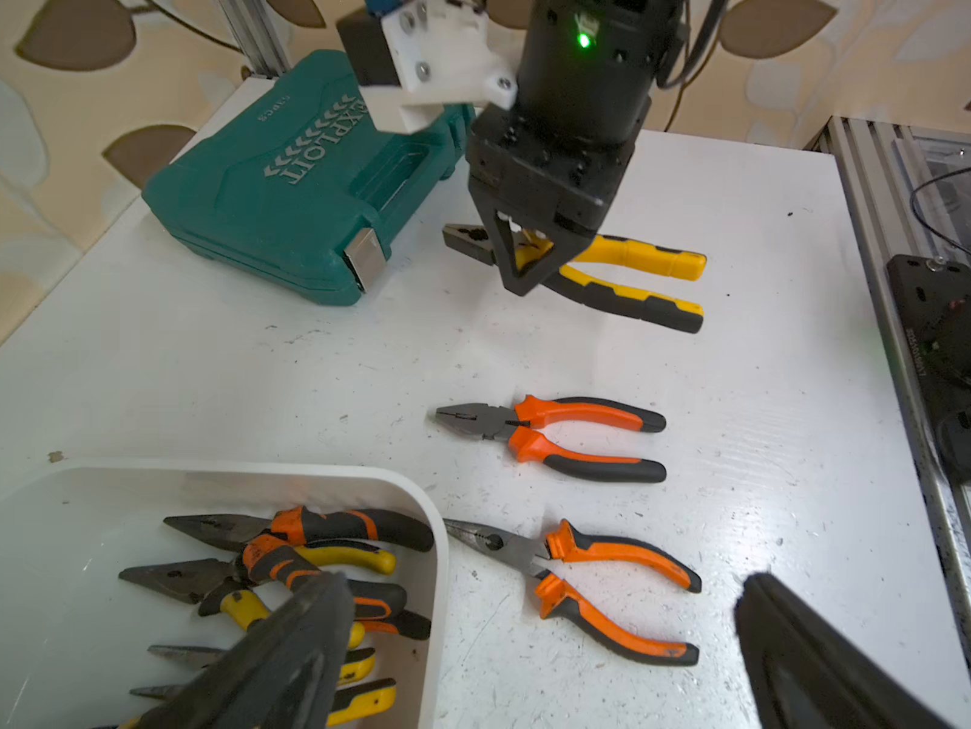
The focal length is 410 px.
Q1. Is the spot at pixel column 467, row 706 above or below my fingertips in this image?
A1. Below.

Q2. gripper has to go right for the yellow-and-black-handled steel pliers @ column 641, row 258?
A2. Yes.

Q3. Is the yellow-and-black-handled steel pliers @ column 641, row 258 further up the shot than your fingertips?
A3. Yes.

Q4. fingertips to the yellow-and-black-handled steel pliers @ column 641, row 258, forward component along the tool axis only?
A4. About 7.1 inches.

